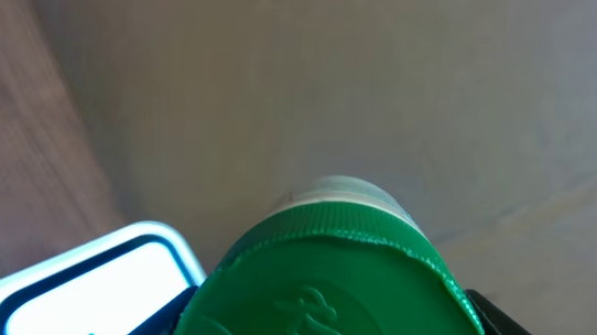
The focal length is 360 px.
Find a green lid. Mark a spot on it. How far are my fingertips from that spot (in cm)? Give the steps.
Where the fingertips would meet: pixel (339, 308), depth ≈ 9.5 cm
Green lid: pixel (335, 300), depth ≈ 6.8 cm
Ahead = object depth - fingertip depth = 6.8 - 9.5 = -2.7 cm
Right of the fingertips ≈ -0.1 cm
Down from the fingertips ≈ -1.1 cm
Distance = √(ahead² + right² + down²) = √((-2.7)² + (-0.1)² + (-1.1)²) = 2.9 cm
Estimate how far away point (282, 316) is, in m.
0.068
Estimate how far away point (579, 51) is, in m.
0.204
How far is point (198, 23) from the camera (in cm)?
29.4
